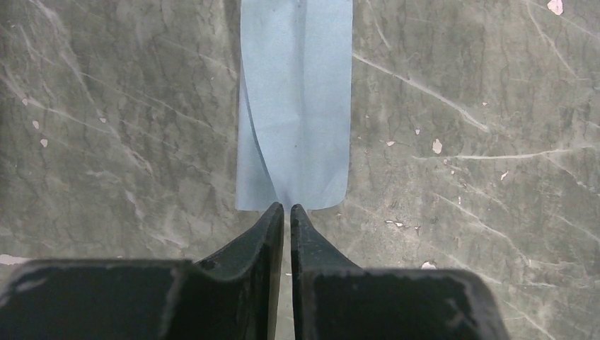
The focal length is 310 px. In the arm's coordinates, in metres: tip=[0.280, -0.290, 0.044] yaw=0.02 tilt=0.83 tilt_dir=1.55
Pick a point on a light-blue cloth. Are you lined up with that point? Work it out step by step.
Light-blue cloth: at (296, 31)
Going straight down, the gripper lands at: (286, 198)
Offset right in the image ≈ 0.004 m
Offset up in the image ≈ 0.095 m
Image right, in the arm's axes = (cos(yaw), sin(yaw)) = (cos(0.02), sin(0.02)) = (1.000, 0.020)
Image up, in the arm's axes = (-sin(yaw), cos(yaw)) = (-0.020, 1.000)
Move = offset right × image right + offset up × image up = 0.004 × (1.000, 0.020) + 0.095 × (-0.020, 1.000) = (0.002, 0.095) m
Goal = tip + move = (0.280, -0.290) + (0.002, 0.095) = (0.282, -0.195) m
Distance to move = √(0.002² + 0.095²) = 0.095 m
Lined up (within 0.02 m)? 0.095 ≥ 0.02, so no
